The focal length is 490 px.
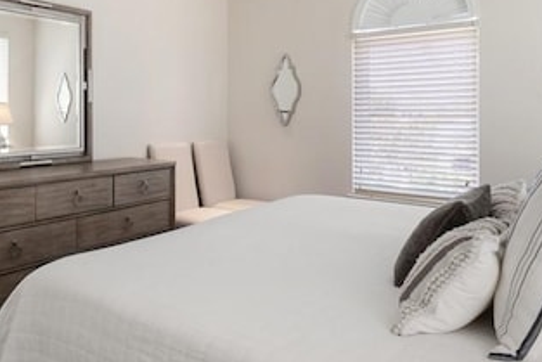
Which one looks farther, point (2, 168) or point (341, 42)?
point (341, 42)

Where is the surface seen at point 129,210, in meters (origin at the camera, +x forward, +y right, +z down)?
(2.98, -0.90, 0.18)

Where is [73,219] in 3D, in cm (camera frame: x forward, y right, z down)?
(262, -111, 21)

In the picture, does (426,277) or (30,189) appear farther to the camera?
(30,189)

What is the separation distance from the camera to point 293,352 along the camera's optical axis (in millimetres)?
1074

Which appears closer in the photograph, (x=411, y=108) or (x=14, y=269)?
(x=14, y=269)

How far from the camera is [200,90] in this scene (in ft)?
13.7

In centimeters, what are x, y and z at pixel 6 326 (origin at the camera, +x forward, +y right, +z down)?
(145, -82, 44)

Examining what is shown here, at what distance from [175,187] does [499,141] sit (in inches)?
87.8

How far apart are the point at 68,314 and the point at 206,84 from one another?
318cm

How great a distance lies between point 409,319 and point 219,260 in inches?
27.1

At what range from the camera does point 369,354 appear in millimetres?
1083

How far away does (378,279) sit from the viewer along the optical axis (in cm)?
156

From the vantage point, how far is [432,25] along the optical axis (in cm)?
351

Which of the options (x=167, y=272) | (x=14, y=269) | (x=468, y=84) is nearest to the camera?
(x=167, y=272)

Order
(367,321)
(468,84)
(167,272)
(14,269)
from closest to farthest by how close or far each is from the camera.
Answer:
1. (367,321)
2. (167,272)
3. (14,269)
4. (468,84)

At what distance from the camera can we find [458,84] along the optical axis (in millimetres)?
3512

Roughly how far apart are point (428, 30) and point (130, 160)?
91.1 inches

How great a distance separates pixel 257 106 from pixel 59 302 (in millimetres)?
3177

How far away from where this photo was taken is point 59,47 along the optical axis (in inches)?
114

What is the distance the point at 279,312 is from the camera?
127 cm

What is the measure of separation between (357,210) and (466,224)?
3.52ft

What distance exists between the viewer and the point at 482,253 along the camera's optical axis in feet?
3.90
